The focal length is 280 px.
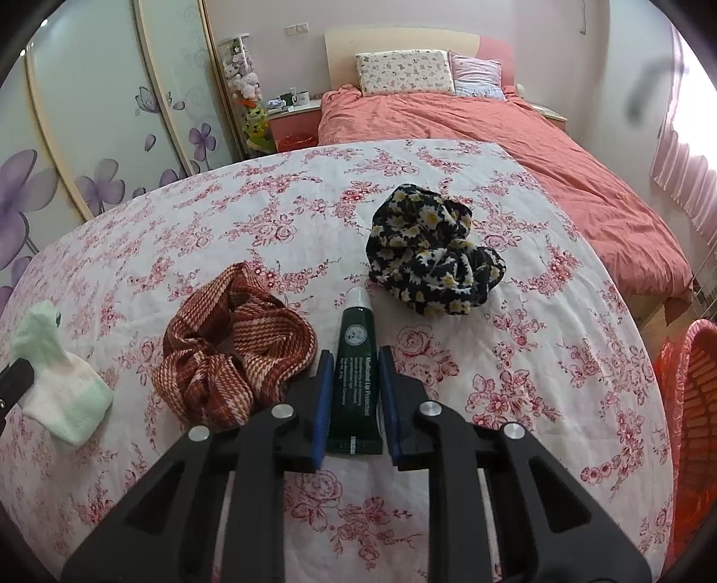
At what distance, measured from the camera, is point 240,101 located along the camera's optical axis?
163.7cm

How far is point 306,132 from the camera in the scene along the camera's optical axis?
172.7cm

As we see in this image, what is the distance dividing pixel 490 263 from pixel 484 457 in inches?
3.42

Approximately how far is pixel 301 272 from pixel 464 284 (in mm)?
104

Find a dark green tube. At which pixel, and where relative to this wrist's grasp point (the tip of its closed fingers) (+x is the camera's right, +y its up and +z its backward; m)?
(356, 381), offset (-0.001, -0.001, 0.014)

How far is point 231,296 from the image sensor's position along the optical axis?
132 mm

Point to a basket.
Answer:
[689, 425]

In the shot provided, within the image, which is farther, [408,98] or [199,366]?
[408,98]

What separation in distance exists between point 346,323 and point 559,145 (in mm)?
1544

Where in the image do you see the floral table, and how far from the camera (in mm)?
[134, 251], 226 mm

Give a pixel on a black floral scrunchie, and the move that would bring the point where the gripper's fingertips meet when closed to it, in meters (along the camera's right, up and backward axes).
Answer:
(429, 256), offset (0.030, 0.052, 0.013)

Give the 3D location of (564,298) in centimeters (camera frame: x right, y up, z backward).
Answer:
(13.4, -0.3, -14.2)

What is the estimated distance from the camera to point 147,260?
0.688 feet

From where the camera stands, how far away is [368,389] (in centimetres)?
11.2

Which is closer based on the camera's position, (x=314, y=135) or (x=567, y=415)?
(x=567, y=415)

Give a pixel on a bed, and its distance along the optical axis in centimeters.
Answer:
(538, 147), 93.0 centimeters

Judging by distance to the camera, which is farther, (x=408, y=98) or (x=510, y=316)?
(x=408, y=98)

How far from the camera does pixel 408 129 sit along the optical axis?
103.1 centimetres

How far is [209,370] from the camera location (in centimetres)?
10.4

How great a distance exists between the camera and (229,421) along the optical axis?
89mm

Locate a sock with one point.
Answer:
(58, 381)

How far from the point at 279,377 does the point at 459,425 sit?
0.066m

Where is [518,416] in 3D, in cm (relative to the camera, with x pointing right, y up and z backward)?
(7.6, -5.8, -10.5)
